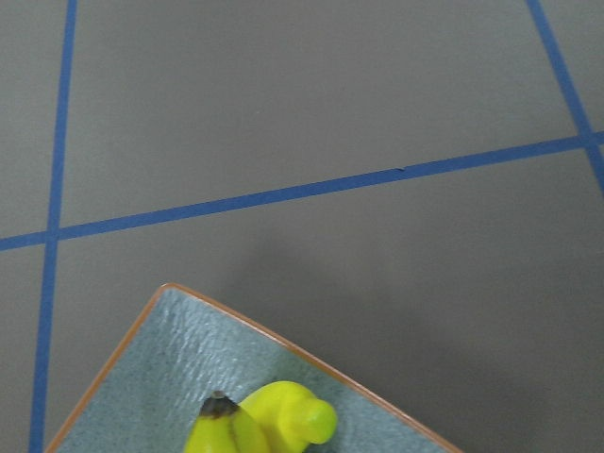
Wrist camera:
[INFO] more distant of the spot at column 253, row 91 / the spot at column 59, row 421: The spot at column 253, row 91
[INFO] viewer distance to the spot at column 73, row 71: 395 mm
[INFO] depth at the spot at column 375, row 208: 320 mm
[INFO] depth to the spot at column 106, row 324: 315 mm
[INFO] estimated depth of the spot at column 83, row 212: 347 mm
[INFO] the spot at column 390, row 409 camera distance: 223 mm
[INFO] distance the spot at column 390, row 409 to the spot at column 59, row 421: 225 mm
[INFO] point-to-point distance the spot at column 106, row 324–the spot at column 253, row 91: 215 mm
